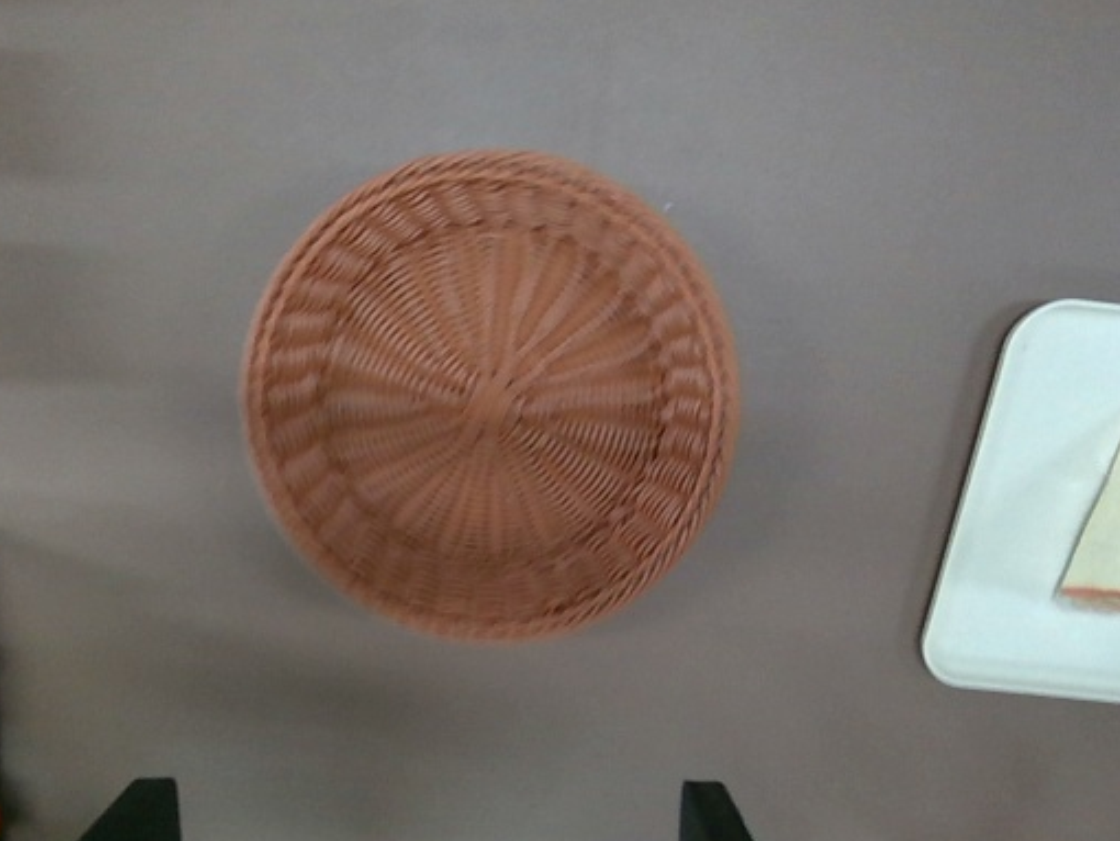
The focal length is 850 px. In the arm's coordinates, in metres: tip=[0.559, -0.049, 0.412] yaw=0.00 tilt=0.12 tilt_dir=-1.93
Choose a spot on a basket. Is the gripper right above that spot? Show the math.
Basket: pixel (488, 396)
Spot straight below the gripper: (503, 429)
Error right in the picture ~ -0.009 m
Error up in the picture ~ 0.022 m
Picture right, in the arm's axes = (cos(yaw), sin(yaw)) = (cos(0.00), sin(0.00)) = (1.000, 0.000)
Picture up, in the arm's axes = (-sin(yaw), cos(yaw)) = (0.000, 1.000)
Move = error right * picture right + error up * picture up = -0.009 * (1.000, 0.000) + 0.022 * (0.000, 1.000) = (-0.009, 0.022) m
Goal = tip + move = (0.559, -0.049) + (-0.009, 0.022) = (0.550, -0.027) m
Length of the move = sqrt((-0.009)**2 + 0.022**2) = 0.024 m
Lined up (within 0.02 m)? 0.024 >= 0.02, so no
